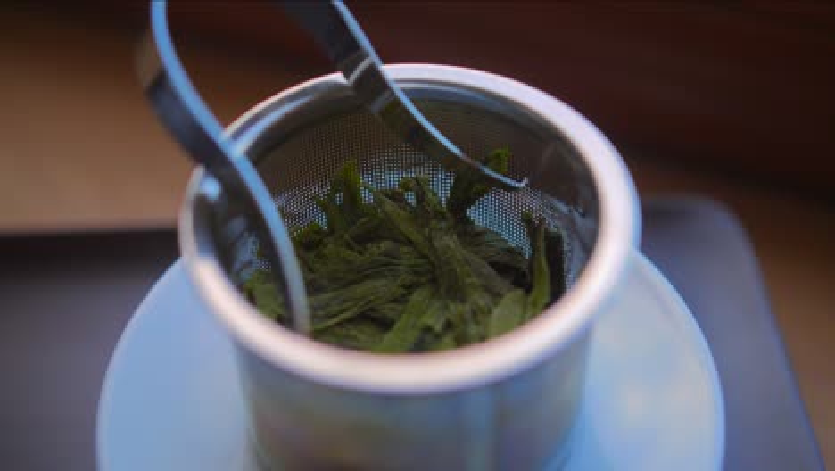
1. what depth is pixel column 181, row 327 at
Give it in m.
0.224 metres
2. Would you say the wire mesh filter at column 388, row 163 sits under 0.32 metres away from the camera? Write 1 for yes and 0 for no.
1
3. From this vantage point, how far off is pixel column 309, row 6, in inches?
7.7 inches
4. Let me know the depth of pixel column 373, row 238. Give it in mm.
216 millimetres
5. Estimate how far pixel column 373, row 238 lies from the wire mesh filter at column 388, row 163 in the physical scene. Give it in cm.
1.5 centimetres
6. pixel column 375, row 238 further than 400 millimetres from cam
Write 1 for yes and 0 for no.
0
